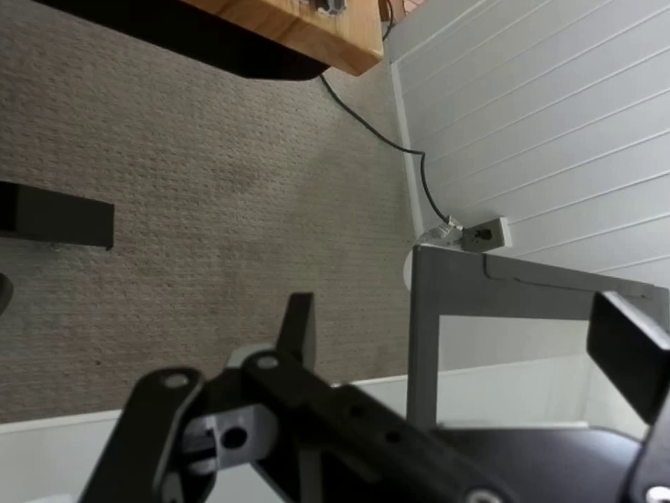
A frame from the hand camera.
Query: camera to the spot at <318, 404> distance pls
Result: around 0.094 m
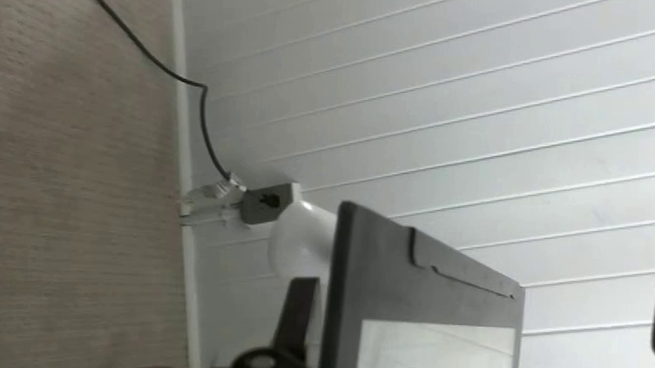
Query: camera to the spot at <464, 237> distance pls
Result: around 1.120 m
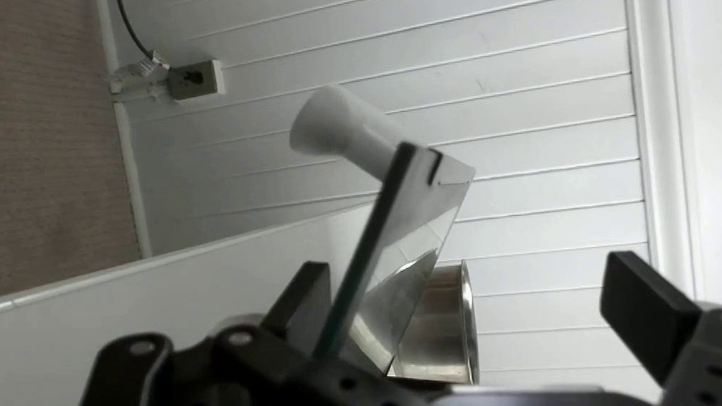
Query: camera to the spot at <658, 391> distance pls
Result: around 1.046 m
